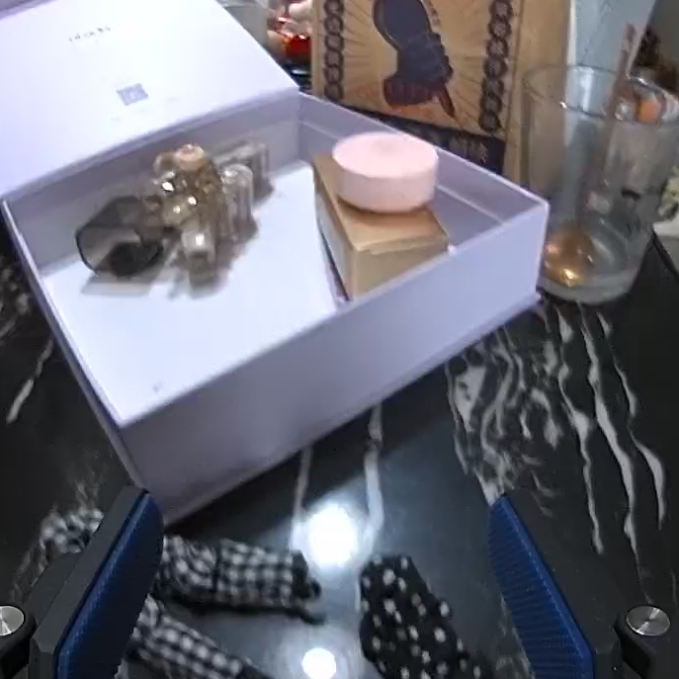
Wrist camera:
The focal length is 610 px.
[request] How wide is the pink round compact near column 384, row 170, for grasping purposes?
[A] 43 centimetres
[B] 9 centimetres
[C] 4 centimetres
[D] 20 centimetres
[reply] C
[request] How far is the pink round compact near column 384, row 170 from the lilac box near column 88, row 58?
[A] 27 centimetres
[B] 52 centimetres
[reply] A
